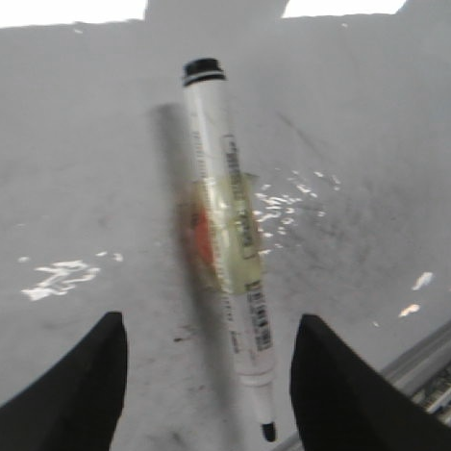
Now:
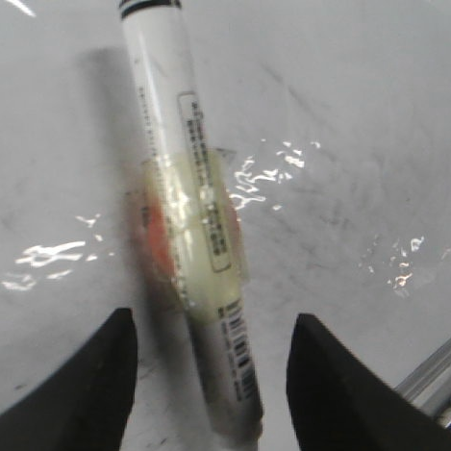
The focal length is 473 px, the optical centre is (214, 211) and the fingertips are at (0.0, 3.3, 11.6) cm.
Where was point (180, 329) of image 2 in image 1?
[216, 303]
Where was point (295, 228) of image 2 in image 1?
[301, 237]
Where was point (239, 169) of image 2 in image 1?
[259, 191]
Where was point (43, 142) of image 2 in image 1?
[124, 168]
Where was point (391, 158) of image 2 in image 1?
[379, 185]
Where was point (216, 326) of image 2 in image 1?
[244, 296]
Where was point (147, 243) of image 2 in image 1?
[193, 241]
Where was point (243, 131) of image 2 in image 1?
[263, 162]
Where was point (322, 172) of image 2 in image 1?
[323, 195]
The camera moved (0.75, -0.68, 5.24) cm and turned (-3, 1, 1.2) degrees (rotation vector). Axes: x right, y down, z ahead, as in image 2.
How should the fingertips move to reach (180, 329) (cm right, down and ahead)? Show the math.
In image 1: (216, 303)
Lens distortion: small
With the camera's turn undone = (216, 303) rotated by (3, -1, -1.2) degrees = (209, 278)
Shift in y = 278 - 329 = -51 px
Pixels from centre = 278 - 211 = 67 px
Depth = (focal length × move down - pixels from centre × move ahead) / shift = (473 × (-0.68) - 67 × 5.24) / (-51) = (-321.64 - 351.08) / (-51) = -672.72 / (-51) = 13.2 cm
Right of the camera = (x - centre x) × depth / focal length = (180 - 214) × 13.2 / 473 = -0.9 cm
Down from the camera = (y - centre y) × depth / focal length = (329 - 211) × 13.2 / 473 = 3.3 cm
From the fingertips = (right, down, depth) - fingertips = (-0.9, 3.3, 13.2) - (0.0, 3.3, 11.6) = (-0.9, 0.0, 1.6) cm
If I closed now, would that point be between the fingertips? maybe
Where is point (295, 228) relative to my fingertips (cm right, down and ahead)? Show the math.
In image 1: (301, 237)
Lens distortion: small
With the camera's turn undone = (301, 237) rotated by (3, -1, -1.2) degrees = (293, 210)
Shift in y = 210 - 228 = -18 px
Pixels from centre = 210 - 211 = -1 px
Depth = (focal length × move down - pixels from centre × move ahead) / shift = (473 × (-0.68) - (-1) × 5.24) / (-18) = (-321.64 - (-5.24)) / (-18) = -316.4 / (-18) = 17.6 cm
Right of the camera = (x - centre x) × depth / focal length = (295 - 214) × 17.6 / 473 = 3.0 cm
Down from the camera = (y - centre y) × depth / focal length = (228 - 211) × 17.6 / 473 = 0.6 cm
From the fingertips = (right, down, depth) - fingertips = (3.0, 0.6, 17.6) - (0.0, 3.3, 11.6) = (3.0, -2.7, 6.0) cm
If I closed now, would that point be between the fingertips? no
